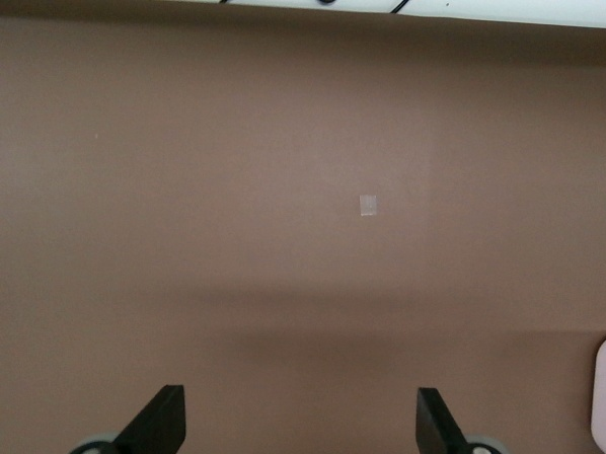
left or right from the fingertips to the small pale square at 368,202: right
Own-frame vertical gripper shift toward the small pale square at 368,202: up
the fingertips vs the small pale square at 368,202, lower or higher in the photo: lower
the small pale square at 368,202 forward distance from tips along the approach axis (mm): 429
